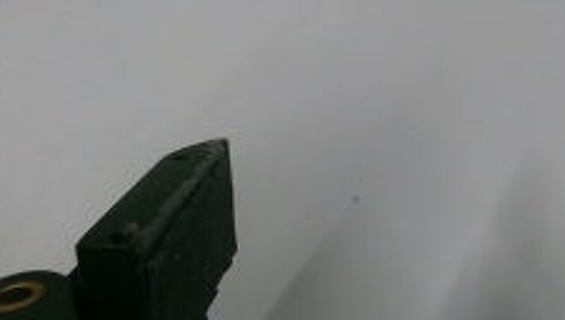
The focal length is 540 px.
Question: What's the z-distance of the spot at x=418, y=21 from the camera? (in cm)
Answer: 16.4 centimeters

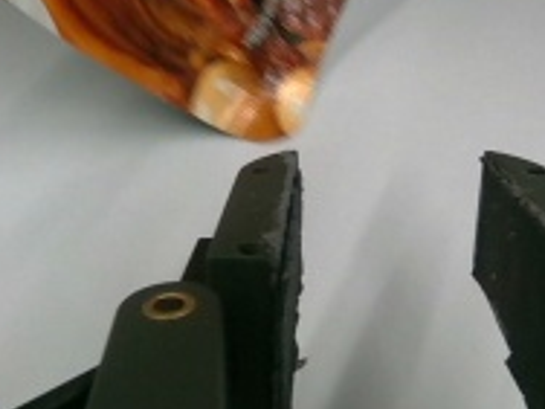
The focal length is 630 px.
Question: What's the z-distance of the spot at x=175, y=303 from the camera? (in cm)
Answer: 7.1 centimeters

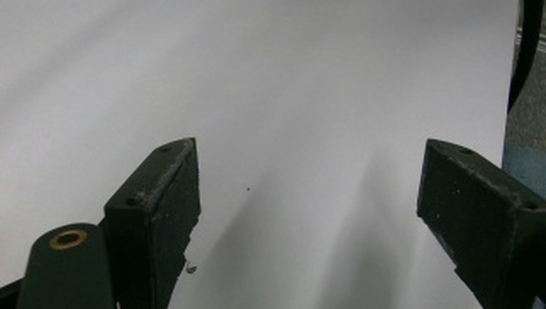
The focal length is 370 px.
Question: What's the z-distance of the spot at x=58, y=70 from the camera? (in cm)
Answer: 15.6 centimeters

